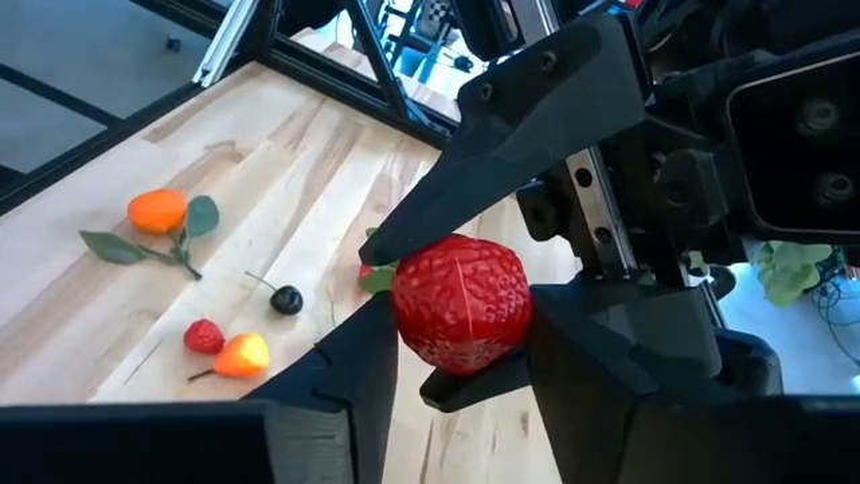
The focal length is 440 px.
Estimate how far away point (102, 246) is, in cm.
33.1
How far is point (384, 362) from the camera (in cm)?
8.3
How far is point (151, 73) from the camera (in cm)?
182.7
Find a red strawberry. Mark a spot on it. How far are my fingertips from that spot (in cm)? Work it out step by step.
Where the fingertips would meet: at (470, 314), depth ~ 10.9 cm
Red strawberry: at (461, 296), depth ~ 9.4 cm
Ahead = object depth - fingertip depth = 9.4 - 10.9 = -1.5 cm
Right of the fingertips ~ -0.3 cm
Down from the fingertips ~ -0.6 cm
Distance = sqrt(ahead**2 + right**2 + down**2) = sqrt((-1.5)**2 + (-0.3)**2 + (-0.6)**2) = 1.6 cm
